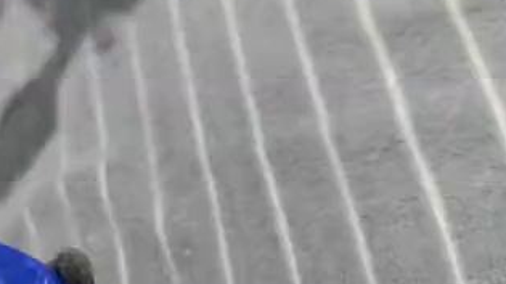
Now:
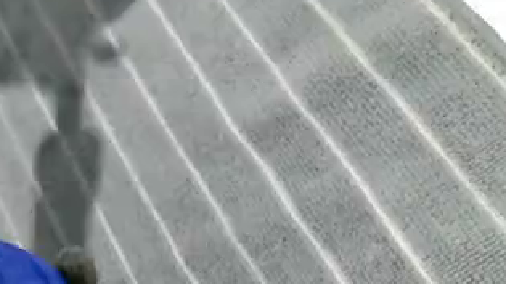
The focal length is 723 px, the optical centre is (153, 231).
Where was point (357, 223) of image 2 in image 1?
[476, 144]
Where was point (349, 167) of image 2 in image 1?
[487, 81]
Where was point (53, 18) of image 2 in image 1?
out of view
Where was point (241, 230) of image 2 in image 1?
[339, 131]
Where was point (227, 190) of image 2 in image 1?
[338, 84]
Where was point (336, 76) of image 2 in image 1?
out of view
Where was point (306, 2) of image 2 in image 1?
out of view
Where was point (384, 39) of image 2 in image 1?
out of view
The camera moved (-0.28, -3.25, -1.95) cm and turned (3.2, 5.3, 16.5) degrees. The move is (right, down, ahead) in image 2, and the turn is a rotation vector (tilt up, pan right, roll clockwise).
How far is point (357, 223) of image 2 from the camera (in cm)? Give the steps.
Match in image 1: (476, 144)
Lens distortion: small
Corrected for the turn = (476, 144) rotated by (-3.2, -5.3, -16.5) degrees = (367, 111)
Disparity in y = 111 - 223 = -112 px
Pixels from centre = 111 - 231 = -120 px
Depth = (focal length * move down - pixels from centre * move ahead) / disparity = (723 * (-3.25) - (-120) * (-1.95)) / (-112) = (-2349.75 - 234) / (-112) = -2583.75 / (-112) = 23.1 cm
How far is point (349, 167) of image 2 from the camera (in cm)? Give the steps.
Match in image 1: (487, 81)
Lens distortion: small
Corrected for the turn = (487, 81) rotated by (-3.2, -5.3, -16.5) degrees = (359, 52)
Disparity in y = 52 - 167 = -115 px
Pixels from centre = 52 - 231 = -179 px
Depth = (focal length * move down - pixels from centre * move ahead) / disparity = (723 * (-3.25) - (-179) * (-1.95)) / (-115) = (-2349.75 - 349.05) / (-115) = -2698.8 / (-115) = 23.5 cm
